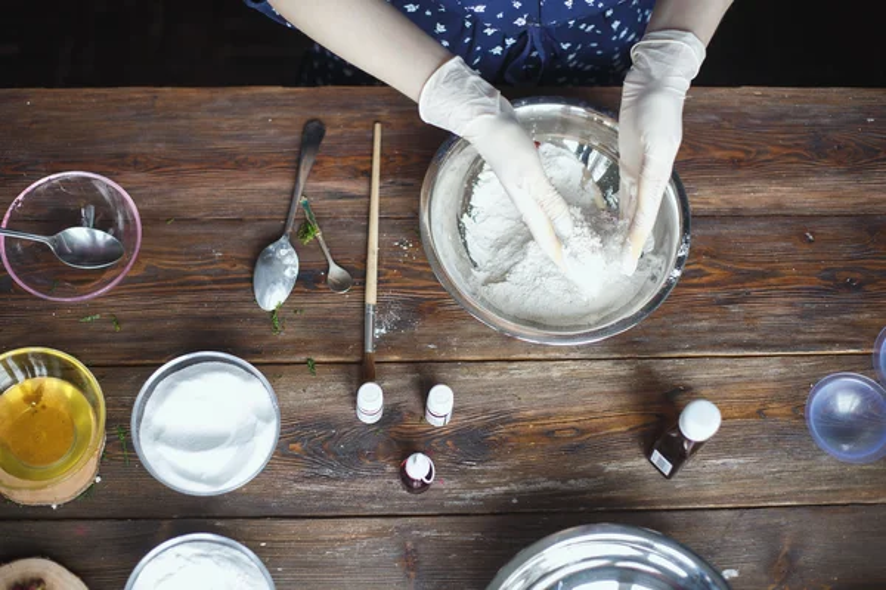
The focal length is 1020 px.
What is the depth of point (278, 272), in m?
0.966
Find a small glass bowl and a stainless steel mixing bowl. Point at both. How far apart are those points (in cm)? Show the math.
Small glass bowl: pixel (174, 369), depth ≈ 94.4 cm
Stainless steel mixing bowl: pixel (601, 168), depth ≈ 101.5 cm
Difference across the image ≈ 45.1 cm
Depth difference = 101.5 − 94.4 = 7.1 cm
Total distance = √(difference across the image² + depth difference²) = √(45.1² + 7.1²) = 45.7 cm
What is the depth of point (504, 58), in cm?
110.4
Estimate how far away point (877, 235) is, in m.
1.024
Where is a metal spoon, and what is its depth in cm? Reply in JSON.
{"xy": [282, 250], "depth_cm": 97.2}
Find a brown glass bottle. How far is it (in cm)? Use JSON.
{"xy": [685, 437], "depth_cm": 88.7}
